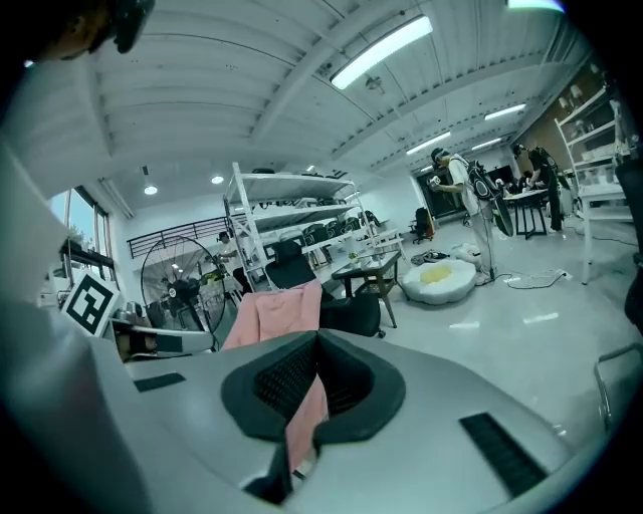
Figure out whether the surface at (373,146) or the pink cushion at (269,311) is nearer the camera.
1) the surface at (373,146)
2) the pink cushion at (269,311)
2) the pink cushion at (269,311)
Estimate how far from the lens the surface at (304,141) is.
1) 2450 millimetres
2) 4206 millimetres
1) 2450 millimetres
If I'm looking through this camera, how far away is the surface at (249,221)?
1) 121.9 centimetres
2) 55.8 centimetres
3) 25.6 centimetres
1) 121.9 centimetres
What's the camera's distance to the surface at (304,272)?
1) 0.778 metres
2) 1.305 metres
2) 1.305 metres
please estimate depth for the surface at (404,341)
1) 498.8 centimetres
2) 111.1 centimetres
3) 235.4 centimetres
2) 111.1 centimetres
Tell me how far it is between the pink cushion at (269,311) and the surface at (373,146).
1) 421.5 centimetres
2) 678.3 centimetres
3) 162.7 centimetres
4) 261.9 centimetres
1) 421.5 centimetres
